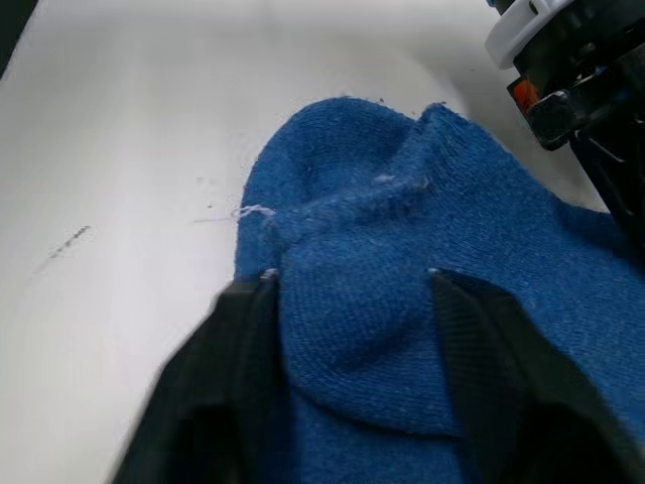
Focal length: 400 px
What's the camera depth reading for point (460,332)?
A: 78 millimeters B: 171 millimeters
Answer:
A: 78 millimeters
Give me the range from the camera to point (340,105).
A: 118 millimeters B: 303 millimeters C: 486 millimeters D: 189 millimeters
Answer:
A: 118 millimeters
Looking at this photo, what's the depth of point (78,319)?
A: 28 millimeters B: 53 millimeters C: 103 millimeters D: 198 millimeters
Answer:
C: 103 millimeters
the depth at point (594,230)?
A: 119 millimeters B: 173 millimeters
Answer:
A: 119 millimeters
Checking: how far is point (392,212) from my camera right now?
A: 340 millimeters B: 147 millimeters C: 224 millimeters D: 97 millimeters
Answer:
D: 97 millimeters
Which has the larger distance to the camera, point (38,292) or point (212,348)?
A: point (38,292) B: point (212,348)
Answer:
A: point (38,292)
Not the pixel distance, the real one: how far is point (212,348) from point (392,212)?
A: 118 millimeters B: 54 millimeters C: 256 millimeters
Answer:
B: 54 millimeters
